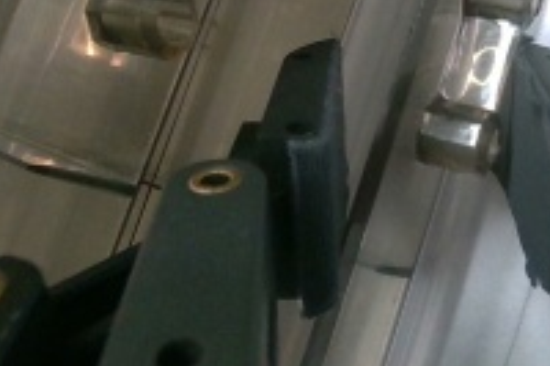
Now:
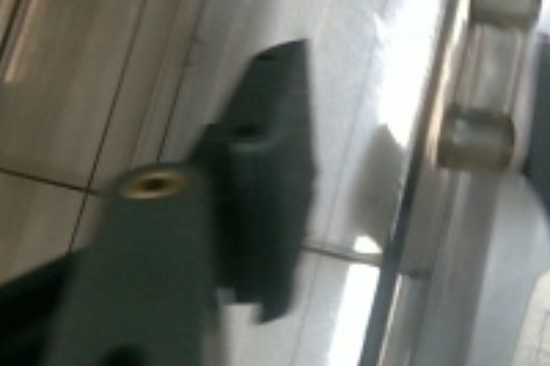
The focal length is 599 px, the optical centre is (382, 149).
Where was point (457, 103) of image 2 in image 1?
moved
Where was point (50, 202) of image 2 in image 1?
hidden
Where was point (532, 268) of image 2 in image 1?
out of view
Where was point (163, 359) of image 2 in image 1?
on the gripper
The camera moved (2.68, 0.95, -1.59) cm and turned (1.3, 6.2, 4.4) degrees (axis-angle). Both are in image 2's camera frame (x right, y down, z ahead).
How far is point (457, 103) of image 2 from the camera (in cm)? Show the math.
Same point in image 1: it moved, so can't triangulate
Depth: about 9.3 cm
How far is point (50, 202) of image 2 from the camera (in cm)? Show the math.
Same point in image 1: hidden, so can't triangulate
Depth: about 11.6 cm
